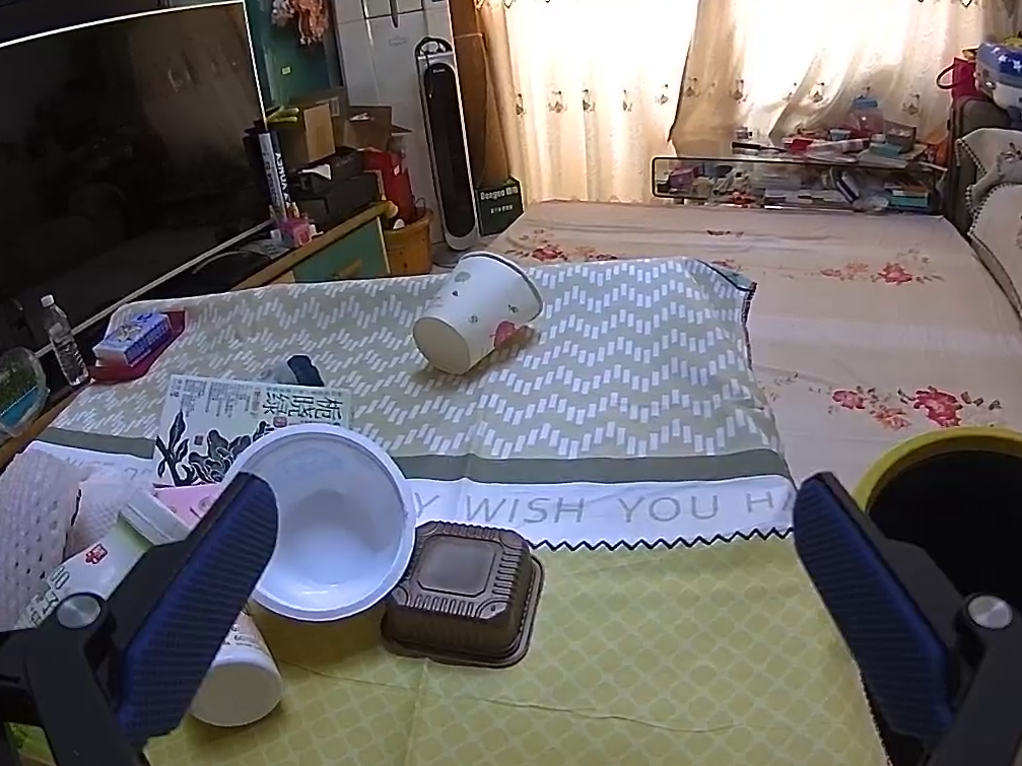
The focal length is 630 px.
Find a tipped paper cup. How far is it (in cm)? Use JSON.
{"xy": [475, 314], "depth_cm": 45.9}
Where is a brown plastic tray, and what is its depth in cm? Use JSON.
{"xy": [465, 596], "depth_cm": 25.1}
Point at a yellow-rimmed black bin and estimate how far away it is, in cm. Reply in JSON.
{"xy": [1008, 540], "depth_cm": 37.0}
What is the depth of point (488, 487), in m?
0.357
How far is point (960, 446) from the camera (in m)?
0.384
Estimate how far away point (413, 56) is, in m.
2.499
